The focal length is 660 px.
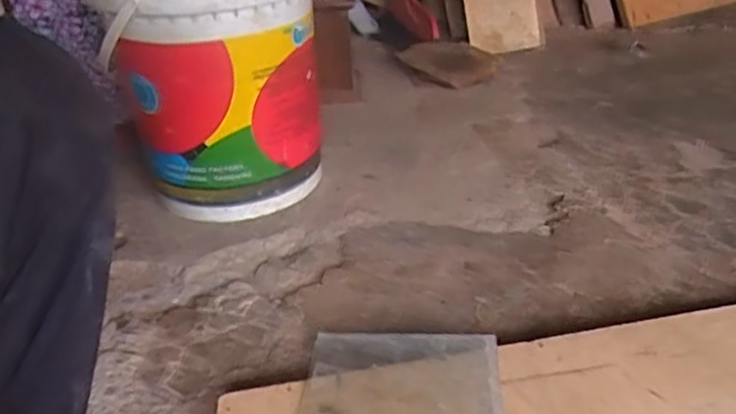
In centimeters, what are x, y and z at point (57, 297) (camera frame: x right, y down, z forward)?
(-17.5, 5.1, 38.4)

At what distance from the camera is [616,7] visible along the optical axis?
5.251ft

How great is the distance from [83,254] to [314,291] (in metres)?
0.461

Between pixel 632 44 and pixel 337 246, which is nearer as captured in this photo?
pixel 337 246

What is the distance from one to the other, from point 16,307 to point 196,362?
0.422 meters

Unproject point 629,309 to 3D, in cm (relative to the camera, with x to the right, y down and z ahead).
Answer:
(30.7, 12.1, 76.0)

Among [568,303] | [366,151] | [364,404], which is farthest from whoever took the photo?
[366,151]

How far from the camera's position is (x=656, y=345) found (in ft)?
2.110

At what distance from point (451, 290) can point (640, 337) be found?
0.234 metres

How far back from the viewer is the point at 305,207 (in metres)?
1.014

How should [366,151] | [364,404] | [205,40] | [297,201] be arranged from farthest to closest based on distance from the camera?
[366,151]
[297,201]
[205,40]
[364,404]

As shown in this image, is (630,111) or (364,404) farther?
(630,111)

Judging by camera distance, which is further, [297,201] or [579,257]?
[297,201]

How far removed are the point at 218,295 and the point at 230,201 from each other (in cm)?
16.3

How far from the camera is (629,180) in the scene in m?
1.020

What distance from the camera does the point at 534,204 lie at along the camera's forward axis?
97.5 centimetres

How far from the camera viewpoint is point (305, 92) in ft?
3.164

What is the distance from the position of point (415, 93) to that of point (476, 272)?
2.098 feet

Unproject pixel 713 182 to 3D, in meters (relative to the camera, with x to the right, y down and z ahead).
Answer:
(0.540, -0.039, 1.003)

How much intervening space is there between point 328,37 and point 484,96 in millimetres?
336

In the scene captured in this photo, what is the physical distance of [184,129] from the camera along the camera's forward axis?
2.976 ft

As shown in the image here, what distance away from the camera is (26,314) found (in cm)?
35.7

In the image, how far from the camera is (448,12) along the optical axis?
1651 mm
